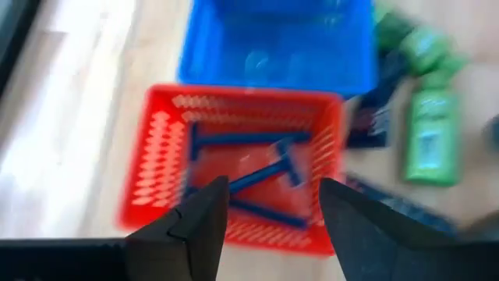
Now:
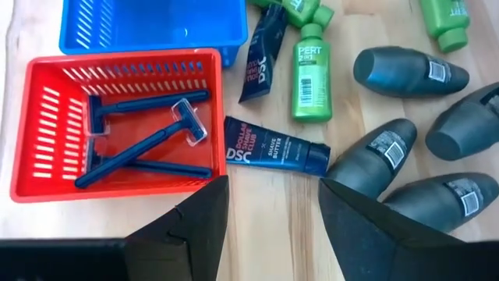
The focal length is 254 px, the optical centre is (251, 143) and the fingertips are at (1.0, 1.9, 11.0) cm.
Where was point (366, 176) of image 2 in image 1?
out of view
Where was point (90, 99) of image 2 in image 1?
[193, 126]
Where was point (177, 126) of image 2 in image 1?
[274, 166]
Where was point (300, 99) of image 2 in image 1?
[418, 158]
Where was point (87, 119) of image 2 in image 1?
[187, 146]
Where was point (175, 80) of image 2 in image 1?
[280, 119]
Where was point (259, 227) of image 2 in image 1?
out of view
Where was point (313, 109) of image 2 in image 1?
[435, 172]
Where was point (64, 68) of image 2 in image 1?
[177, 96]
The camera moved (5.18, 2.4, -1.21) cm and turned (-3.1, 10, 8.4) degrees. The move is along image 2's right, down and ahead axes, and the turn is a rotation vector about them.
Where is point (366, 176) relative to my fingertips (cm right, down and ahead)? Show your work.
Same point in image 1: out of view, so can't triangulate
Estimated depth: about 20.0 cm
Right of the camera = (x - centre x) * depth / focal length = (366 - 251) * 20.0 / 254 = 9.1 cm
Down from the camera = (y - centre y) * depth / focal length = (176 - 143) * 20.0 / 254 = 2.6 cm
Offset = (right, down, depth) - fingertips = (9.1, 2.6, 20.0) - (1.0, 1.9, 11.0) = (8.1, 0.7, 9.0) cm
If I closed now, would that point be between the fingertips? no
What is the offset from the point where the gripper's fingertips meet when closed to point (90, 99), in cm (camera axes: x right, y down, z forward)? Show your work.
Same point in image 1: (193, 126)
Lens distortion: small
Corrected for the turn = (193, 126) rotated by (3.1, -10, -8.4) degrees = (141, 123)
Shift in x = 141 - 90 = 51 px
Pixels from centre = 141 - 251 = -110 px
Depth = (focal length * move right - pixels from centre * move ahead) / shift = (254 * 5.18 - (-110) * (-1.21)) / 51 = (1315.72 - 133.1) / 51 = 1182.62 / 51 = 23.2 cm
Right of the camera: about -14.9 cm
Down from the camera: about -4.0 cm
Offset = (right, down, depth) - fingertips = (-14.9, -4.0, 23.2) - (1.0, 1.9, 11.0) = (-15.9, -5.9, 12.2) cm
If I closed now, would that point be between the fingertips? no
